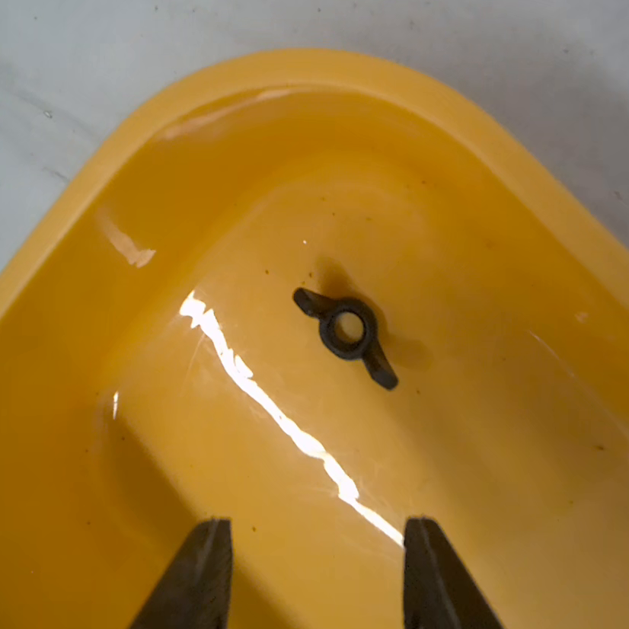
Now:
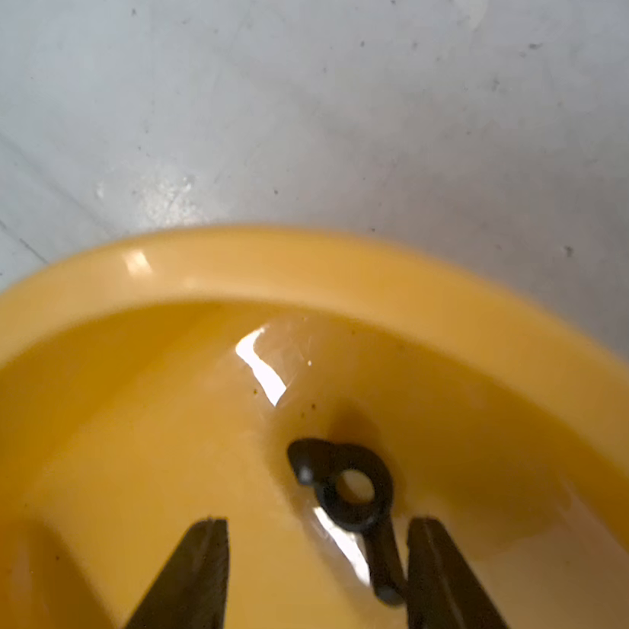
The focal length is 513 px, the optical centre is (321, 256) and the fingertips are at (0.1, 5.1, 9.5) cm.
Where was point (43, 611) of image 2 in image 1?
[113, 485]
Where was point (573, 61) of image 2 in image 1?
[460, 2]
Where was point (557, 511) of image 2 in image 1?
[497, 326]
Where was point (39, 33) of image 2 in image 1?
[86, 32]
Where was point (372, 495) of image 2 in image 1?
[362, 331]
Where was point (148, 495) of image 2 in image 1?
[190, 370]
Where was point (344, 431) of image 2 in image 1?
[336, 288]
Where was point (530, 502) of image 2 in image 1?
[475, 323]
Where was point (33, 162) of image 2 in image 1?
[87, 127]
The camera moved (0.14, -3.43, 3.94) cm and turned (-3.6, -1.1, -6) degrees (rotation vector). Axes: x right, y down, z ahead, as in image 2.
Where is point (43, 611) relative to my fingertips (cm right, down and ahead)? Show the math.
In image 1: (113, 485)
Lens distortion: small
Corrected for the turn = (113, 485) rotated by (3.6, 1.1, 6) degrees = (109, 424)
Disparity in y = 424 - 611 = -187 px
Pixels from centre = 424 - 256 = 168 px
Depth = (focal length * move down - pixels from centre * move ahead) / disparity = (513 * (-3.43) - 168 * 3.94) / (-187) = (-1759.59 - 661.92) / (-187) = -2421.51 / (-187) = 12.9 cm
Right of the camera: about -7.0 cm
Down from the camera: about 8.3 cm
From the fingertips = (right, down, depth) - fingertips = (-7.0, 8.3, 12.9) - (0.1, 5.1, 9.5) = (-7.1, 3.2, 3.4) cm
Would the fingertips close on that exact spot? no
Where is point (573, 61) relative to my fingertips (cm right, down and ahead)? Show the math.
In image 1: (460, 2)
Lens distortion: small, but non-square pixels can throw off triangulation
Depth by eye: about 9.1 cm
Right of the camera: about 4.5 cm
Down from the camera: about -3.2 cm
From the fingertips = (right, down, depth) - fingertips = (4.5, -3.2, 9.1) - (0.1, 5.1, 9.5) = (4.4, -8.3, -0.4) cm
Would the fingertips close on that exact spot? no
